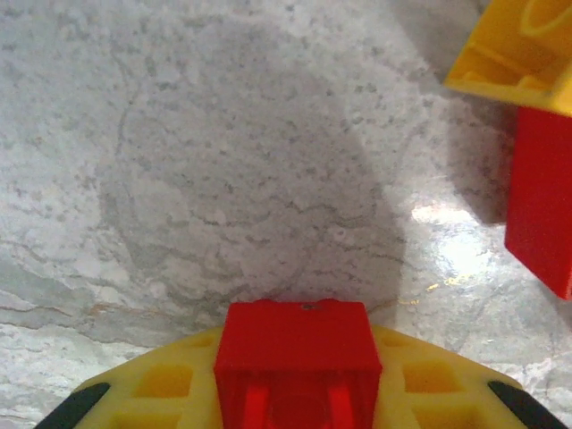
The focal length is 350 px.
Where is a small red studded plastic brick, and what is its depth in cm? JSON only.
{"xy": [298, 344], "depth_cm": 7.2}
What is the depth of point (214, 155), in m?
0.073
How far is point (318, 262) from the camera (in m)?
0.083
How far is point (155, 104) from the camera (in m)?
0.069
